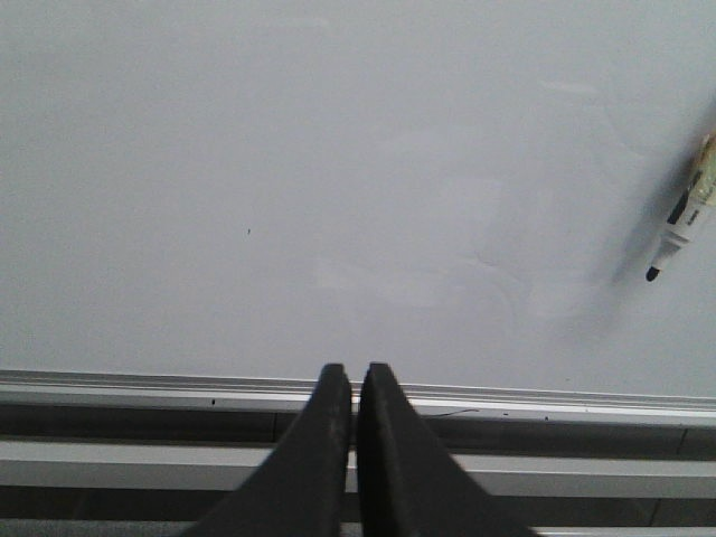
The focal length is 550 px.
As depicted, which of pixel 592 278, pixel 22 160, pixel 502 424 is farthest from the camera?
pixel 502 424

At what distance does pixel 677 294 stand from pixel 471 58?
0.177 m

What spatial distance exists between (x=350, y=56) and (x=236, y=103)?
5.6 cm

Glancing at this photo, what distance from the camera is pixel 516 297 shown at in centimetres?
29.9

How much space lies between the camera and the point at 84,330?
28.6 centimetres

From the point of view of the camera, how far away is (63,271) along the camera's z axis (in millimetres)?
274

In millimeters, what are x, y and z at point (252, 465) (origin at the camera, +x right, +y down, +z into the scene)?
(-62, 127, 322)

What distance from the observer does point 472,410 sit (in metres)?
0.322

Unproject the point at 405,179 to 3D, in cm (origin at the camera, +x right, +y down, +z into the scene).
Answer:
(2.3, -3.3, 27.2)

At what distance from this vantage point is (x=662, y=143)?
0.277m

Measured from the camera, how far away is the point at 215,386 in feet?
1.000

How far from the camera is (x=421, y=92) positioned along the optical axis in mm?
258

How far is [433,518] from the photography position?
64 mm

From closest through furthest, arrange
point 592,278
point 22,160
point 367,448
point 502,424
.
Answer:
point 367,448 → point 22,160 → point 592,278 → point 502,424

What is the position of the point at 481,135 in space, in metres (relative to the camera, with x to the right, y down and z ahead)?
(0.059, -0.054, 0.267)

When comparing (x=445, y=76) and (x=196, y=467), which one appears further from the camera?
(x=196, y=467)

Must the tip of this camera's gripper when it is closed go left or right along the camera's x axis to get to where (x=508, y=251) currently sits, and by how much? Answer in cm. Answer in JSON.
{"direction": "right", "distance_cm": 7.9}

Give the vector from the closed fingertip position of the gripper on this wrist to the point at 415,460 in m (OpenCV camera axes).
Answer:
(0.008, -0.003, -0.039)

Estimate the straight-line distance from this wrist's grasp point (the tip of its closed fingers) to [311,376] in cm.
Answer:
19.6

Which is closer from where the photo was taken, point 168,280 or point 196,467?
point 168,280

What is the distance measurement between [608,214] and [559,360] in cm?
8.8

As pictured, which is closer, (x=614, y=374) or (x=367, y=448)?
(x=367, y=448)

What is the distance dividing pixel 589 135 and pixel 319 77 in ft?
0.441

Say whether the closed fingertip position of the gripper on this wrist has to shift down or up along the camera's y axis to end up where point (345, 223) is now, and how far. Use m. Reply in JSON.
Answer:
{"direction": "up", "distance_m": 0.045}

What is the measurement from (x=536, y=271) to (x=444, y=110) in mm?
100

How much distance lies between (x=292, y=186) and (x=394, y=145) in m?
0.053

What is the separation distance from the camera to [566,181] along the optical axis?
11.00 inches
